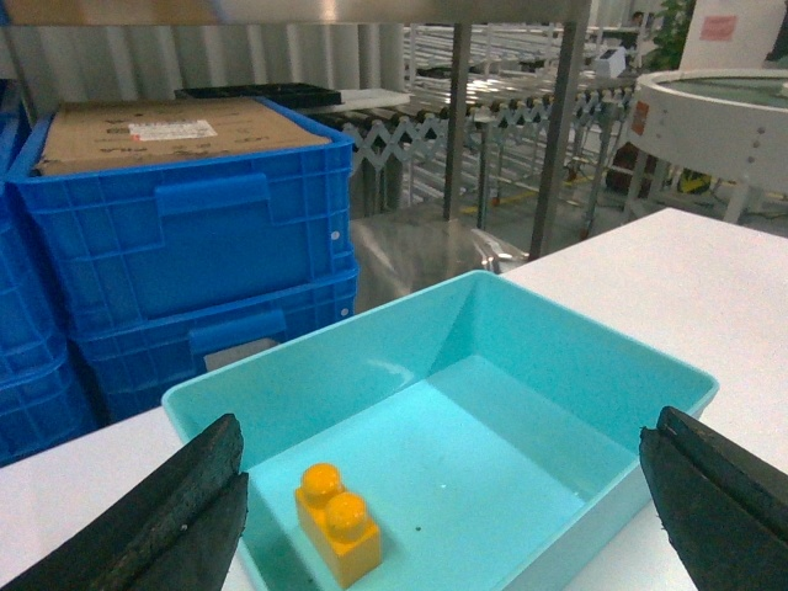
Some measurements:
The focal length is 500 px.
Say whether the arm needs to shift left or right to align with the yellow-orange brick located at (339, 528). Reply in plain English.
Relative to my fingers, the yellow-orange brick located at (339, 528) is on my left.
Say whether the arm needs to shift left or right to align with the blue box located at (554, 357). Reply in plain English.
Relative to my fingers, the blue box located at (554, 357) is on my right.
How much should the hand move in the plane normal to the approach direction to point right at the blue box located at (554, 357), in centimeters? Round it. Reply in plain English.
Aligning the claw with the blue box located at (554, 357) in the end effector's frame takes 13 cm to the right and 20 cm down.
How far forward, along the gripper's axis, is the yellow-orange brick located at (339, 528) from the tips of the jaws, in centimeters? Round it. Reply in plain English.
Along where the gripper points, the separation between its tips and the yellow-orange brick located at (339, 528) is 12 cm.
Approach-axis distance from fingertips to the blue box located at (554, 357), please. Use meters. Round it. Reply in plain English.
Ignoring sideways offset, the blue box located at (554, 357) is ahead of the fingertips along the tool axis by 0.29 m.
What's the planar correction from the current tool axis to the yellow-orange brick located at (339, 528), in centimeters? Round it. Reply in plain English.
To line the gripper up with the yellow-orange brick located at (339, 528) in its own frame, it should move 5 cm to the left and 20 cm down.
